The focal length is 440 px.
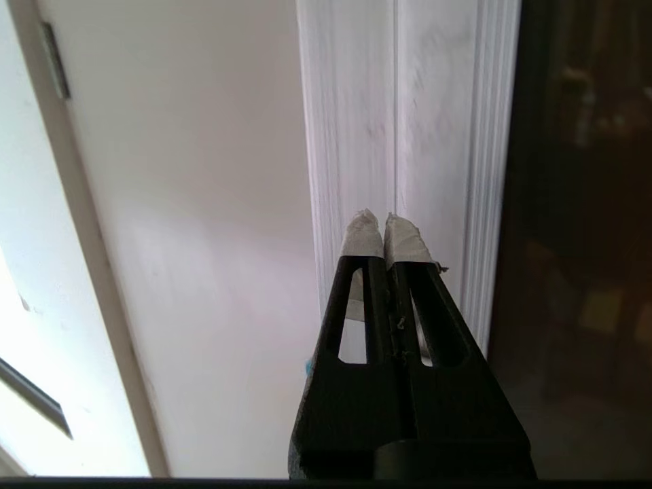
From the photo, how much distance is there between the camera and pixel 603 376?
1.127ft

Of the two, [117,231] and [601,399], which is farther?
[117,231]

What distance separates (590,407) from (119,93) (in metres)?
0.639

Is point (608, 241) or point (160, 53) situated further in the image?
point (160, 53)

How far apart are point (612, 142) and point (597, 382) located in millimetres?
194

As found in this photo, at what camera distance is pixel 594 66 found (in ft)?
0.893

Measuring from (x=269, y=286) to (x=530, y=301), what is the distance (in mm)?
299

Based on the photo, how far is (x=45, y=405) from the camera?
1461 millimetres

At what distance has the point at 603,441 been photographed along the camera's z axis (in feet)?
1.192

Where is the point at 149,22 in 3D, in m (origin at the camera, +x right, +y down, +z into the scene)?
(-0.197, -0.248, 0.500)

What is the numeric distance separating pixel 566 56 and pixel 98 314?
0.833 meters

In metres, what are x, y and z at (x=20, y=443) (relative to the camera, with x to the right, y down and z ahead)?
(-1.182, 0.773, 1.742)

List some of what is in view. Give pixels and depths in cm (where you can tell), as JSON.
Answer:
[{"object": "door", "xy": [641, 203], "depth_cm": 28.4}, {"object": "fire hydrant cabinet", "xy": [396, 135]}]

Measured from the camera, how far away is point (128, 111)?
59.0 cm

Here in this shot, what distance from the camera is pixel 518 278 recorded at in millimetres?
355

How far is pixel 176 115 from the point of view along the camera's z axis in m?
0.530

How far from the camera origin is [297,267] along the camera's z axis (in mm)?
497

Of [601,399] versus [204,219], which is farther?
[204,219]
